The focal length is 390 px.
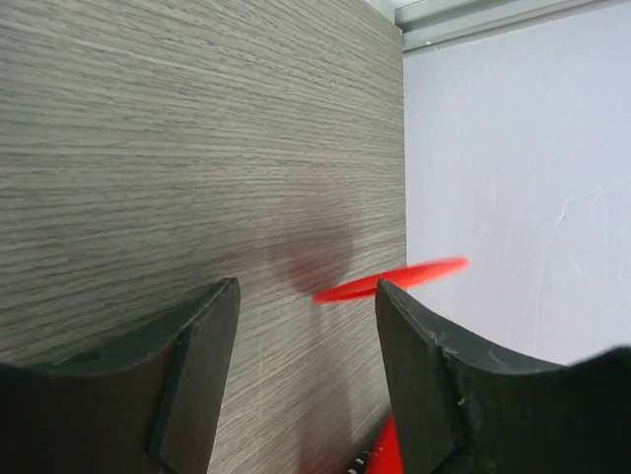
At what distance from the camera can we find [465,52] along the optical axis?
12.45 inches

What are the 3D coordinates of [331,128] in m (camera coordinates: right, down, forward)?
(0.012, -0.060, 0.207)

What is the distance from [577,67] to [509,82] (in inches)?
1.74

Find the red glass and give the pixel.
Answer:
(395, 278)

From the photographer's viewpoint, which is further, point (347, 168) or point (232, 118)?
point (347, 168)

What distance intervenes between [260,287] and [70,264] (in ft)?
0.25

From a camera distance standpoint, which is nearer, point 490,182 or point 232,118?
point 232,118

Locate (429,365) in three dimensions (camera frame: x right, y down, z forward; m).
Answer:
(0.026, 0.027, 0.083)

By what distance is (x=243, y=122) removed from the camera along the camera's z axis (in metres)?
0.15

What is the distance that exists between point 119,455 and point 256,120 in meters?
0.13

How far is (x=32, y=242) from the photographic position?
0.10m

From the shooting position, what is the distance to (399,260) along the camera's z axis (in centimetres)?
28.9

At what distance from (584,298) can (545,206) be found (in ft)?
0.24

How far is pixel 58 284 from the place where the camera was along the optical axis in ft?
0.34

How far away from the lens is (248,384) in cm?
16.2

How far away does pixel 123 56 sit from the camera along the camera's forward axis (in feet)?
0.37

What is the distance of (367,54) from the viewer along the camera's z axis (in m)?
0.24

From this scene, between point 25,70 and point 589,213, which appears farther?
point 589,213
